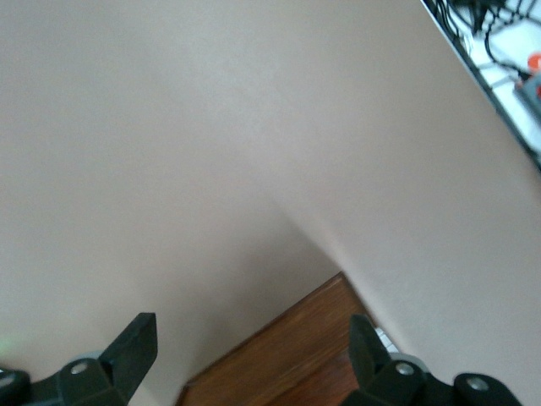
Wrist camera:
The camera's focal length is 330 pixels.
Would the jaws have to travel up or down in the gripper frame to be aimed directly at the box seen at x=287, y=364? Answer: down
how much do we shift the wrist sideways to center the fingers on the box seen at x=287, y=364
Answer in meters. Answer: 0.028 to the right
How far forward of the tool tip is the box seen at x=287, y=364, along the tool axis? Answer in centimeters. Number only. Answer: 22.1
